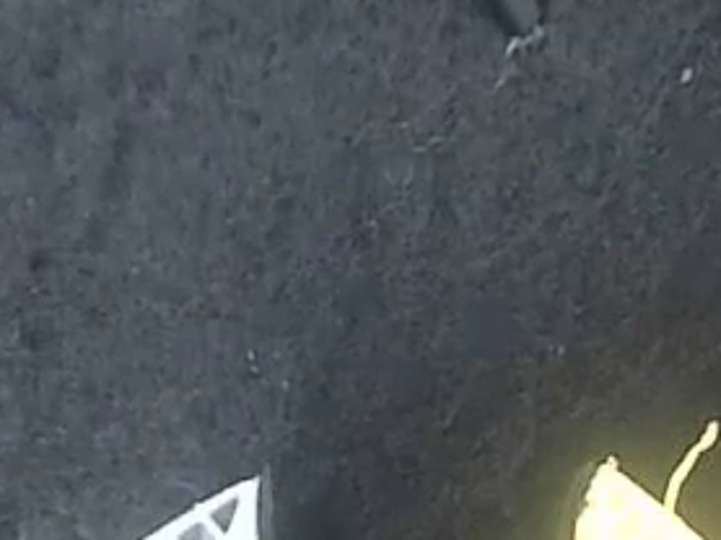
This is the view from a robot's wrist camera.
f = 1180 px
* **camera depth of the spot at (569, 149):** 0.134 m
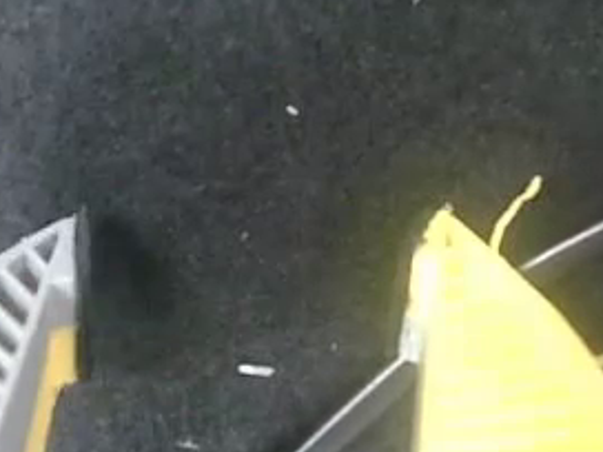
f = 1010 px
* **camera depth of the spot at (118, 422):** 0.130 m
